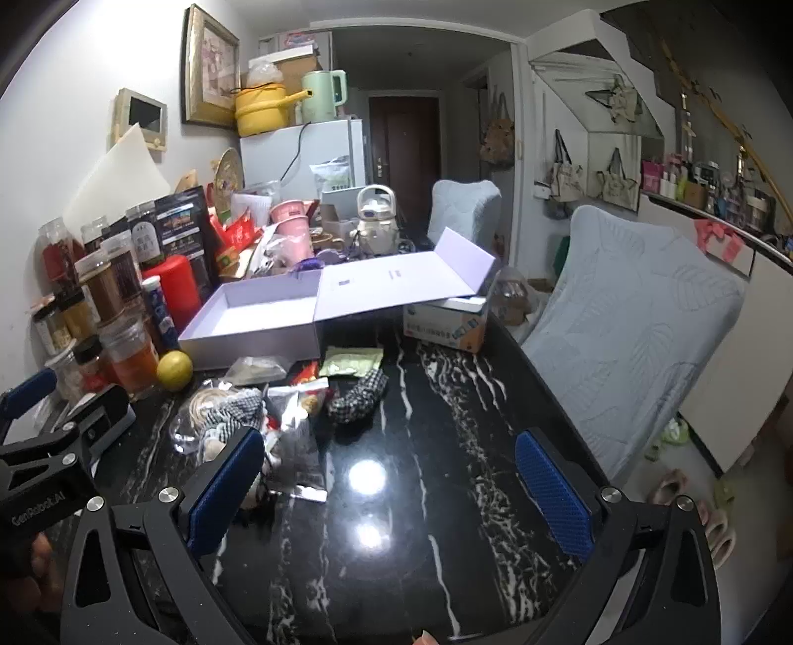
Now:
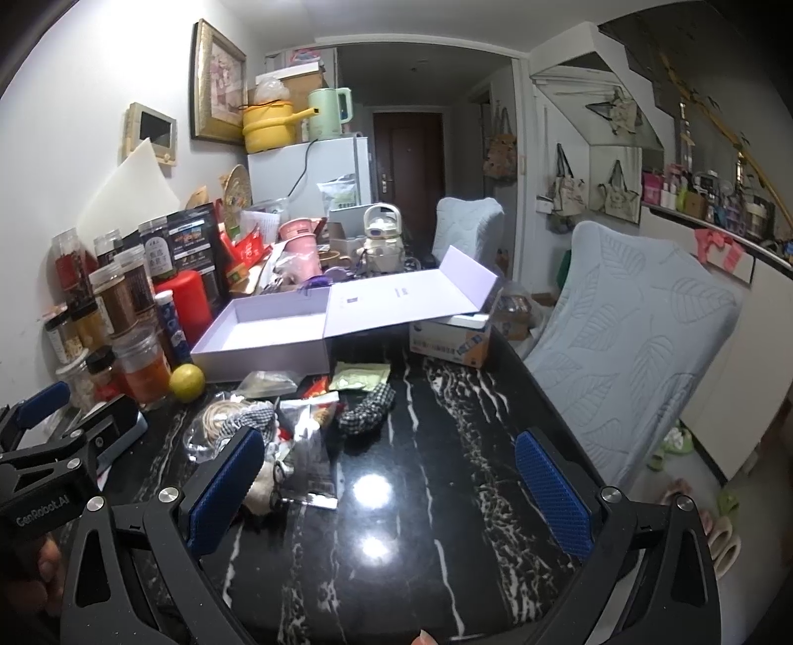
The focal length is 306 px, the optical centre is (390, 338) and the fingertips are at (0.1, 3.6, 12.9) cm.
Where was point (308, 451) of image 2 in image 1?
[296, 441]
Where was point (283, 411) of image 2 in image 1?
[271, 398]
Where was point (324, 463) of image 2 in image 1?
[313, 453]
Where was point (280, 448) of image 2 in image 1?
[267, 438]
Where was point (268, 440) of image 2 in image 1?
[255, 429]
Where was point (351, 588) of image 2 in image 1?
[341, 585]
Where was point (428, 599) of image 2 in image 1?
[421, 597]
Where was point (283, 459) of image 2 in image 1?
[270, 449]
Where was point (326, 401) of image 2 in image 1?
[315, 388]
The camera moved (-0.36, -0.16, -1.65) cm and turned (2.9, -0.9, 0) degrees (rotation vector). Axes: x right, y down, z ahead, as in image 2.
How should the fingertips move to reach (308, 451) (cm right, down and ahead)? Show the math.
Match in image 1: (296, 441)
Lens distortion: small
With the camera's turn undone = (296, 441) rotated by (-2.9, 0.9, 0) degrees = (300, 458)
Parallax in x = 300 - 308 = -8 px, too small to triangulate
Depth ~ 26.6 cm
Right of the camera ~ -7.7 cm
Down from the camera ~ 10.6 cm
Offset = (right, down, depth) - fingertips = (-7.7, 10.6, 26.6) - (0.1, 3.6, 12.9) = (-7.8, 7.0, 13.7) cm
Between the fingers? no
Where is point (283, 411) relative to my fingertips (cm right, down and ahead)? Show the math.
Match in image 1: (271, 398)
Lens distortion: small
With the camera's turn undone = (271, 398) rotated by (-2.9, 0.9, 0) degrees = (275, 414)
Parallax in x = 275 - 283 = -8 px, too small to triangulate
Depth ~ 31.3 cm
Right of the camera ~ -11.6 cm
Down from the camera ~ 7.9 cm
Offset = (right, down, depth) - fingertips = (-11.6, 7.9, 31.3) - (0.1, 3.6, 12.9) = (-11.7, 4.3, 18.4) cm
Between the fingers? no
